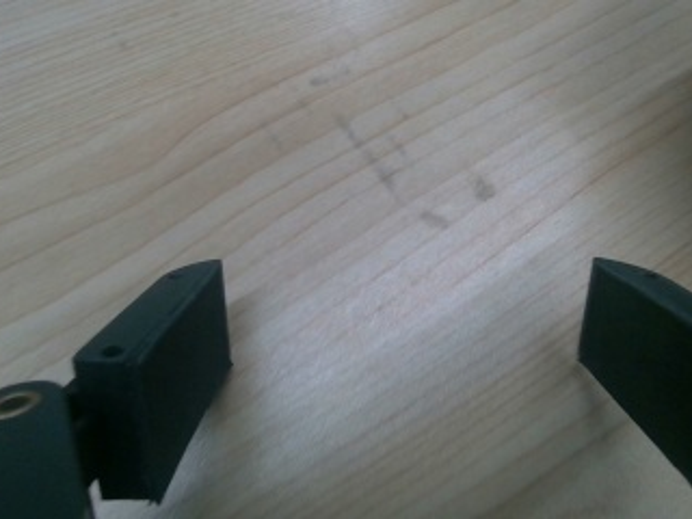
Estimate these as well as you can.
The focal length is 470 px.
Operator: Compared with the spot at pixel (94, 386), is the spot at pixel (165, 50) closer to the camera?
Robot: no
Operator: depth from camera for the spot at pixel (353, 76)
Give it in metres. Number only.
Robot: 0.140
Operator: How far would I have to move to get from the spot at pixel (580, 44) to the spot at pixel (688, 245) in a straight line? Give it in metres. Number only.
Robot: 0.071
Operator: Tell me if the spot at pixel (688, 245) is nearer to the camera than 0.06 m.
Robot: no
Operator: From the camera's viewpoint, is the spot at pixel (195, 476) closer in than the spot at pixel (580, 44)?
Robot: yes
